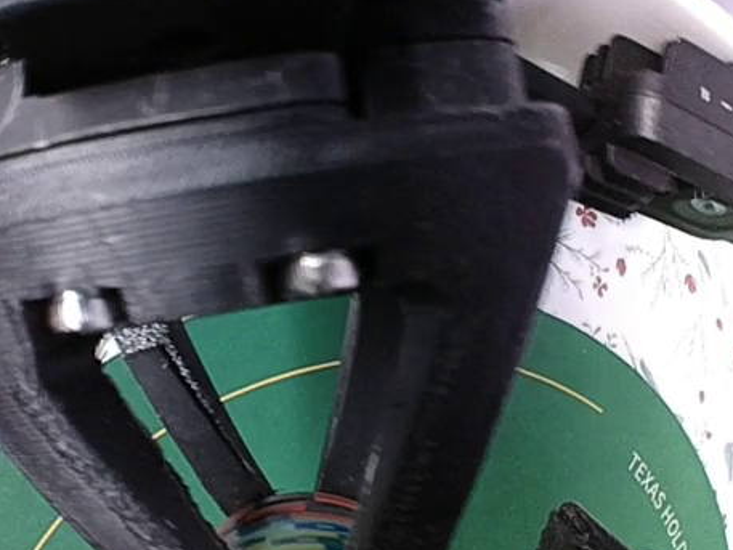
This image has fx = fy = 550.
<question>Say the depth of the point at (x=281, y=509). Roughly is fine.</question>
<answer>9 centimeters.</answer>
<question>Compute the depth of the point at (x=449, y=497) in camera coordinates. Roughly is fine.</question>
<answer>6 centimeters.</answer>
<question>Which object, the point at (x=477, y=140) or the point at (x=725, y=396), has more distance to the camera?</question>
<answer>The point at (x=725, y=396).</answer>
